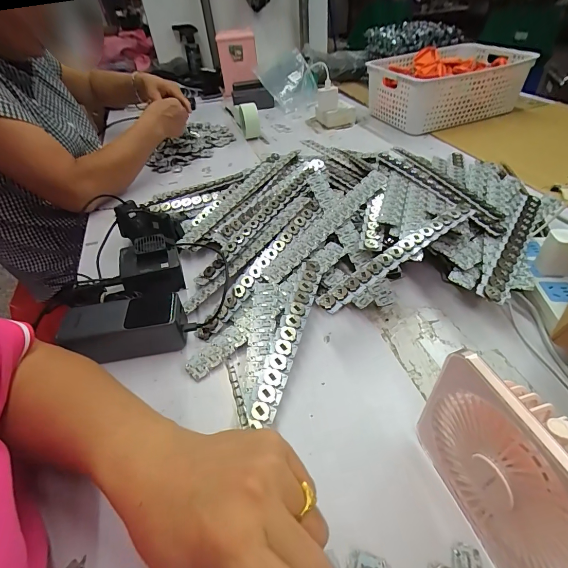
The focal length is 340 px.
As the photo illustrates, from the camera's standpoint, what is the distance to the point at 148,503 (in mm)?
171

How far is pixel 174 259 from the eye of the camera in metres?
0.478

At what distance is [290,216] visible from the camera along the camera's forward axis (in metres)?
0.516

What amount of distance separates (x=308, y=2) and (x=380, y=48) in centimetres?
29.2

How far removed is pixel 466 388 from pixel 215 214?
0.453m

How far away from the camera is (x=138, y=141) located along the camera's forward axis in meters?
0.698

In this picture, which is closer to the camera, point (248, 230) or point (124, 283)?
point (124, 283)

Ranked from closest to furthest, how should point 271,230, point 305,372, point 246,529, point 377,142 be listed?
point 246,529 < point 305,372 < point 271,230 < point 377,142

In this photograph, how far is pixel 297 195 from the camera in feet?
1.829

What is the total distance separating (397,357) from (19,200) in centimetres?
76.9

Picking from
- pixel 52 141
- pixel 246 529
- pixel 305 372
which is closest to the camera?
pixel 246 529

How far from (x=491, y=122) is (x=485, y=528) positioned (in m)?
0.932

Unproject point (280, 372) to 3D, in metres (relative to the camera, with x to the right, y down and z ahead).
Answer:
(-0.004, 0.092, 0.356)

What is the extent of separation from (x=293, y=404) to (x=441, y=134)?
0.797 m

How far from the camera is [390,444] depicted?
0.316 meters

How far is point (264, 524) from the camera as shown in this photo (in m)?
0.152

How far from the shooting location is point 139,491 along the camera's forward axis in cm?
17.8

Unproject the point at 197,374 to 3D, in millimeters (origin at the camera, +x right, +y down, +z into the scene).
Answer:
(-96, 100, 379)

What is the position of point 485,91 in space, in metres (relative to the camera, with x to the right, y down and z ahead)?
(0.471, -0.450, 0.802)

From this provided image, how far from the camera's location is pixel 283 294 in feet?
1.428

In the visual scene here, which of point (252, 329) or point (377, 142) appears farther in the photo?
point (377, 142)

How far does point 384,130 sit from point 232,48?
2.205ft

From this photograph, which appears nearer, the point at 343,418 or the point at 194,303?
the point at 343,418
